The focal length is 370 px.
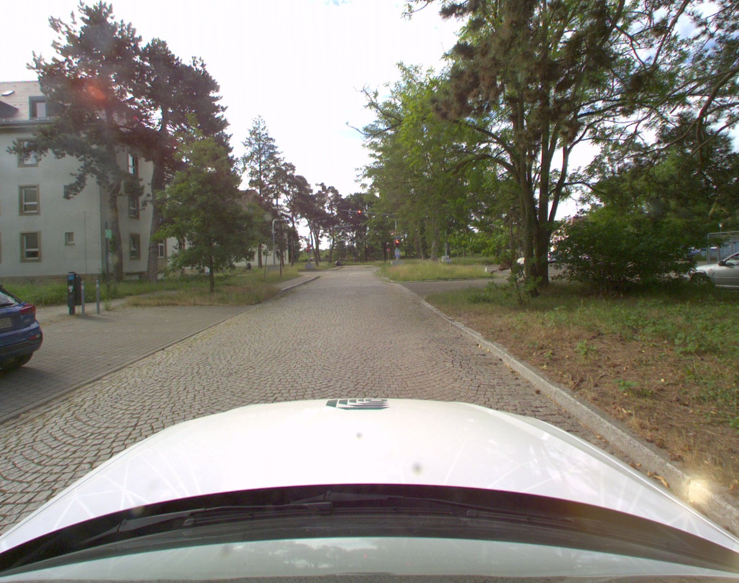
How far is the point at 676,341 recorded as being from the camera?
190 inches

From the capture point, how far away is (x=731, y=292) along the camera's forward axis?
10098 millimetres

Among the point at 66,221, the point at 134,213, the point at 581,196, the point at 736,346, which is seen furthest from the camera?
the point at 134,213

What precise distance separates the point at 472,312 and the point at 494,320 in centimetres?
139

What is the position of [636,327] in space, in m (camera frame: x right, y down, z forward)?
(4.06, 0.51, 6.00)

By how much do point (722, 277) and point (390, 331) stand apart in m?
9.95

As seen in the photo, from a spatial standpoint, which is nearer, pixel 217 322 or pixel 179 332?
pixel 179 332

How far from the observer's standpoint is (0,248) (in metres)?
26.0

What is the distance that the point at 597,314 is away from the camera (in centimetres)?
641

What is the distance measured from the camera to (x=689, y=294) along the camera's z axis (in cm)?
991

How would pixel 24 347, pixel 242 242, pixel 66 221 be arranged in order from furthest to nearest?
1. pixel 66 221
2. pixel 242 242
3. pixel 24 347

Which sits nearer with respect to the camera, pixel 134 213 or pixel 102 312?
pixel 102 312

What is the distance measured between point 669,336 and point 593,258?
20.9 feet

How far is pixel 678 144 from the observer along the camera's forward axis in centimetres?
925

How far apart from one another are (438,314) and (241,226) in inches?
417

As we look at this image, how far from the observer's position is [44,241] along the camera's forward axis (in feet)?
85.5

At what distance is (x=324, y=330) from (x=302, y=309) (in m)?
3.93

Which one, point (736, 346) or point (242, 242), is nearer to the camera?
point (736, 346)

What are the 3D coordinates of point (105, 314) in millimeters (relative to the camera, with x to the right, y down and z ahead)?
(-8739, 750, 12051)

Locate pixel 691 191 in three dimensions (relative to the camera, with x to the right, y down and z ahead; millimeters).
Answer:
(7368, -2301, 8816)

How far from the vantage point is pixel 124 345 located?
7598mm

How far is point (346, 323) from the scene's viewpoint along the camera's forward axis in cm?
894

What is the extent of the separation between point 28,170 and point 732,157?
3764cm
